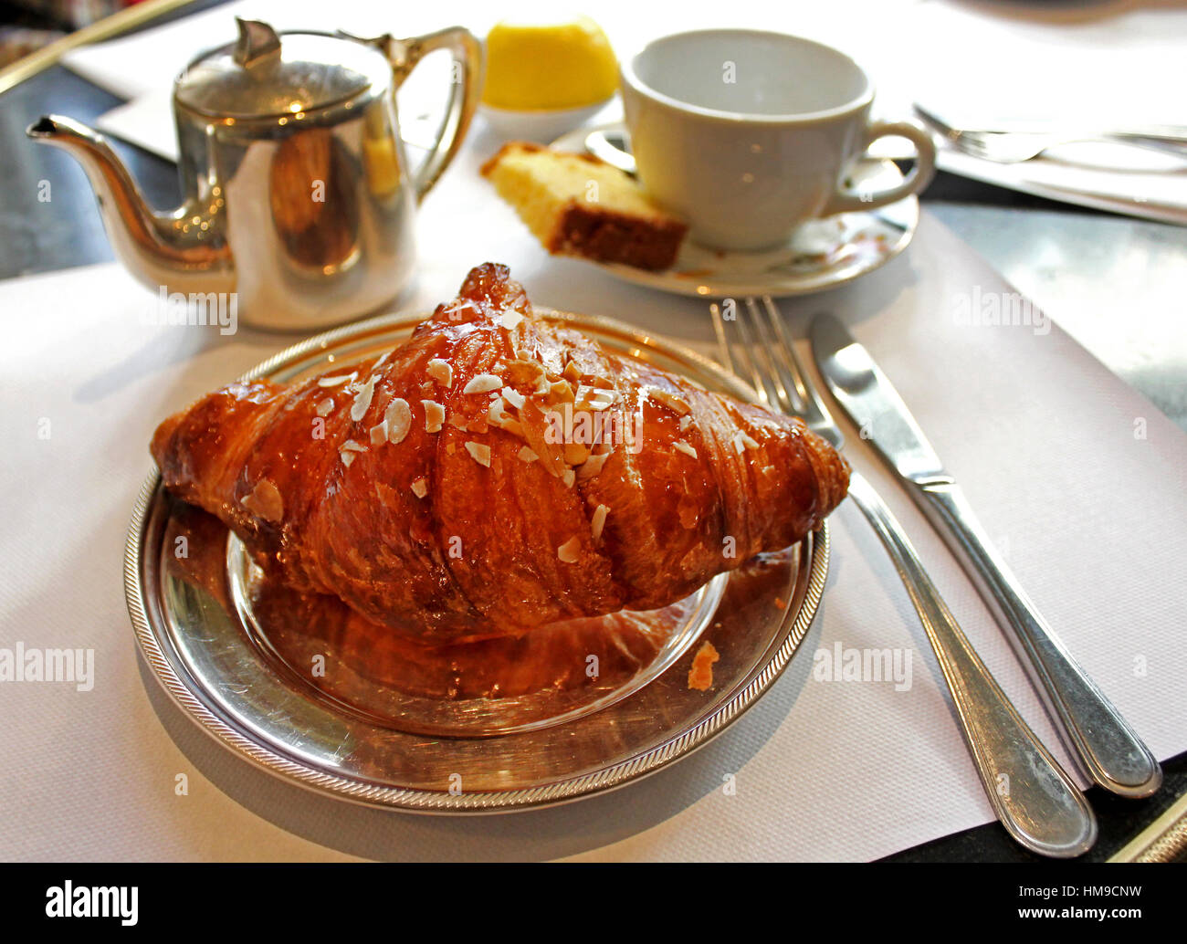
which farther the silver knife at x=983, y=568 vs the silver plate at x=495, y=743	silver knife
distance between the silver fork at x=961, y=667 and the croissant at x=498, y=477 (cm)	11.9
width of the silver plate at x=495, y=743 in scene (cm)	14.7
